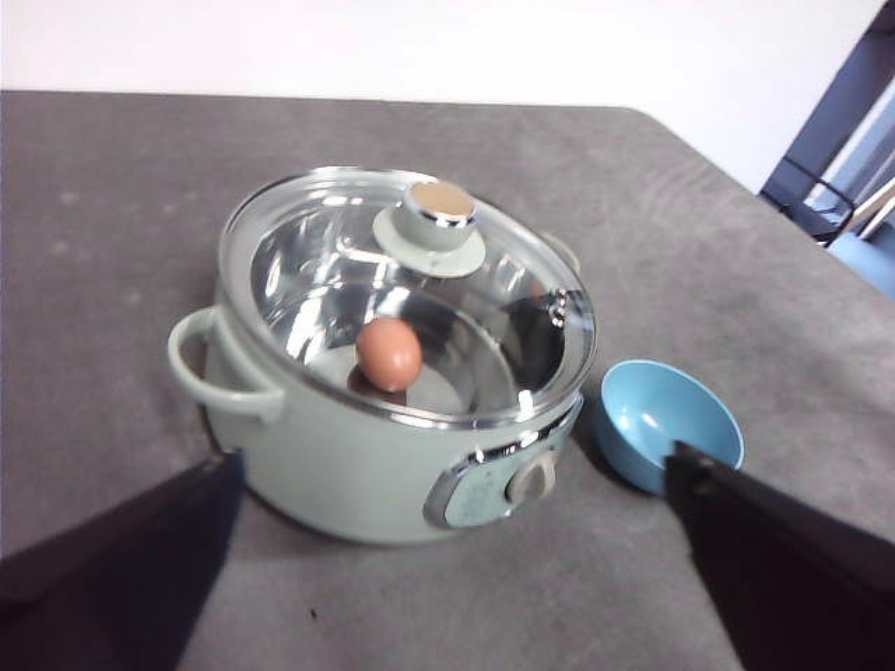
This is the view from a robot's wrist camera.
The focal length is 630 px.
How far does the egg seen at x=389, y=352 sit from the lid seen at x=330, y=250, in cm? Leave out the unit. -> 9.0
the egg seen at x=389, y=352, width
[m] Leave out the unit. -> 0.044
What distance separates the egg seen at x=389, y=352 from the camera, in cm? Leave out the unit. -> 42.3
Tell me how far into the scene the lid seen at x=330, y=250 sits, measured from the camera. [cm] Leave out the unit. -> 45.3
